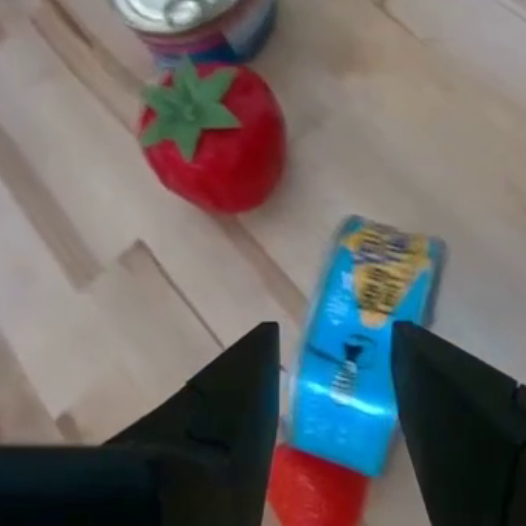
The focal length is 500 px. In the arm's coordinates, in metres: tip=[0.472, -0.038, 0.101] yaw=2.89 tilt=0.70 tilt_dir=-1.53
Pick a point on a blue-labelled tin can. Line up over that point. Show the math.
Blue-labelled tin can: pixel (359, 340)
Where the gripper would land: (356, 354)
Error right in the picture: about 0.001 m
Error up in the picture: about 0.004 m
Picture right, in the arm's axes = (cos(yaw), sin(yaw)) = (cos(2.89), sin(2.89)) = (-0.969, 0.249)
Picture up, in the arm's axes = (-sin(yaw), cos(yaw)) = (-0.249, -0.969)
Move = error right * picture right + error up * picture up = 0.001 * (-0.969, 0.249) + 0.004 * (-0.249, -0.969) = (-0.002, -0.004) m
Target = tip + move = (0.472, -0.038) + (-0.002, -0.004) = (0.470, -0.042) m
Length of the move = sqrt((-0.002)^2 + (-0.004)^2) = 0.004 m
Already lined up (within 0.02 m)? 0.004 < 0.02, so yes
